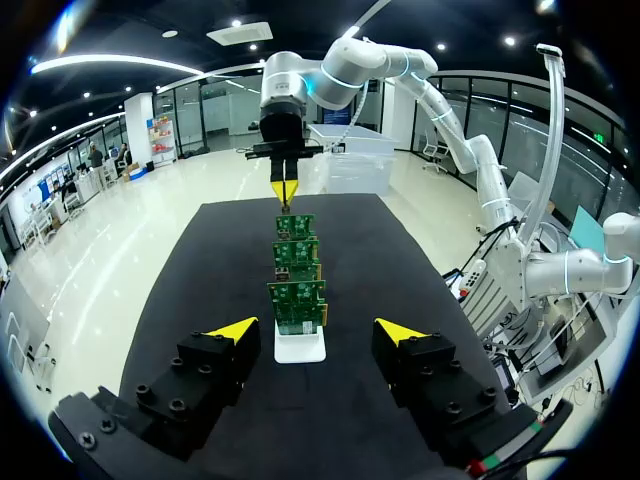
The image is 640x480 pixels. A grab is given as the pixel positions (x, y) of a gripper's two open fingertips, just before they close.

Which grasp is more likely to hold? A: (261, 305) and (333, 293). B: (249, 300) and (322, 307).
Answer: A

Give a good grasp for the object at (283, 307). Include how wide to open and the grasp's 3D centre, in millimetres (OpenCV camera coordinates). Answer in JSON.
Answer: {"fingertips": [[267, 297], [328, 300]], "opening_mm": 76, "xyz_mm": [-30, 67, 247]}

